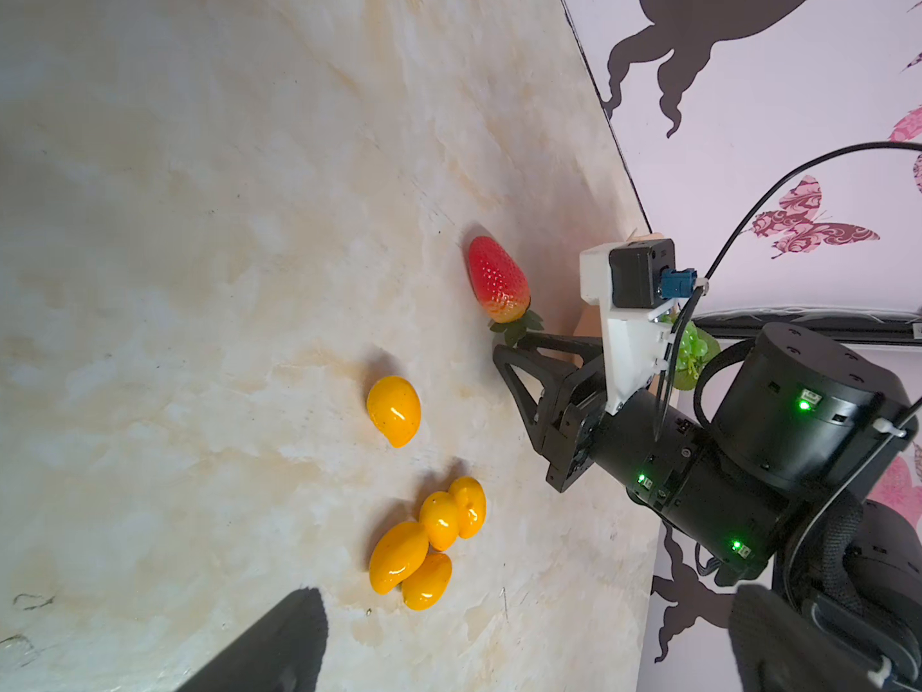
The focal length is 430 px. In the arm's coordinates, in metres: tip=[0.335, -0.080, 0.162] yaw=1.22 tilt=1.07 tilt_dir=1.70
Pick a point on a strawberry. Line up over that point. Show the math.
Strawberry: at (498, 280)
Going straight down, the gripper lands at: (209, 496)
Gap right in the image ≈ 0.167 m
Gap up in the image ≈ 0.099 m
Image right, in the arm's axes = (cos(yaw), sin(yaw)) = (cos(1.22), sin(1.22)) = (0.344, 0.939)
Image up, in the arm's axes = (-sin(yaw), cos(yaw)) = (-0.939, 0.344)
Move = gap right × image right + gap up × image up = 0.167 × (0.344, 0.939) + 0.099 × (-0.939, 0.344) = (-0.036, 0.191) m
Goal = tip + move = (0.335, -0.080) + (-0.036, 0.191) = (0.299, 0.111) m
Length of the move = √((-0.036)² + 0.191²) = 0.194 m
Lined up to begin with (within 0.02 m)? 0.194 ≥ 0.02, so no
